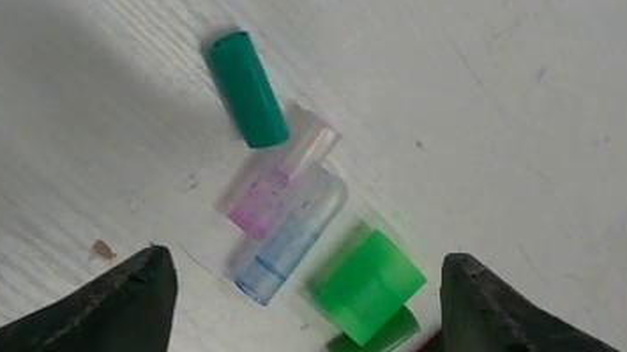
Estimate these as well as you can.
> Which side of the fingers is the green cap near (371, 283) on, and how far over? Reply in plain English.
18 mm right, more or less.
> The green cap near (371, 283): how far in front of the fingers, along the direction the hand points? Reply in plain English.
About 35 mm, forward only.
